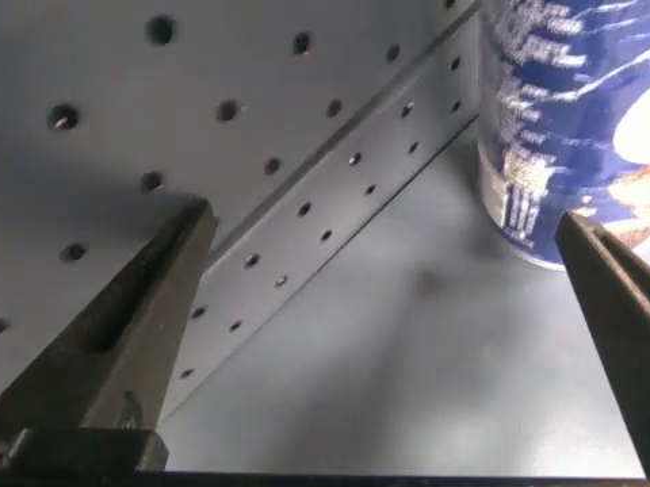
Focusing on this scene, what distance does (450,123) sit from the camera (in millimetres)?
183

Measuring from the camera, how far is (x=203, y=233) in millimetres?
122

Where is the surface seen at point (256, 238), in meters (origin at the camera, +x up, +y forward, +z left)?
(0.002, 0.149, 0.022)

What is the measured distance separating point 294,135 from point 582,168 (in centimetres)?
7.9

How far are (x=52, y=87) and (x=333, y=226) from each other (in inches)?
4.22

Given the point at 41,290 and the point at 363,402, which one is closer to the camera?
the point at 41,290

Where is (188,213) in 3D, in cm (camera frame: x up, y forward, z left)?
(0.8, 12.1, 3.6)

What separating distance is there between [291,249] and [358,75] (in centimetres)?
6.6

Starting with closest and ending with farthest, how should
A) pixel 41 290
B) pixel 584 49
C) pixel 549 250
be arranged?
pixel 584 49, pixel 41 290, pixel 549 250

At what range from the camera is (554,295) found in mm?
156

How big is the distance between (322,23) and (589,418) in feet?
0.47

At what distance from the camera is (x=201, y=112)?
10.8 centimetres

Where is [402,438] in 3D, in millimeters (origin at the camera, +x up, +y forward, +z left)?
(-68, 152, -27)

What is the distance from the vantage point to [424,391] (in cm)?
15.6

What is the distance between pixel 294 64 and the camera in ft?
0.38

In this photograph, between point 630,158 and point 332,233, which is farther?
point 332,233

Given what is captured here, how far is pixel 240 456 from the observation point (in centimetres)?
16.6

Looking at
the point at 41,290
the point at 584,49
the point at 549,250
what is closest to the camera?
the point at 584,49

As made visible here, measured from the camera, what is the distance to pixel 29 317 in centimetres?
11.2

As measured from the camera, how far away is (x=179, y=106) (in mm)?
103

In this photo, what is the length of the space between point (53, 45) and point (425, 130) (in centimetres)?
12.9

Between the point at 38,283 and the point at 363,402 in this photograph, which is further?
the point at 363,402

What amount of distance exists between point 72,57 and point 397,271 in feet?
0.42
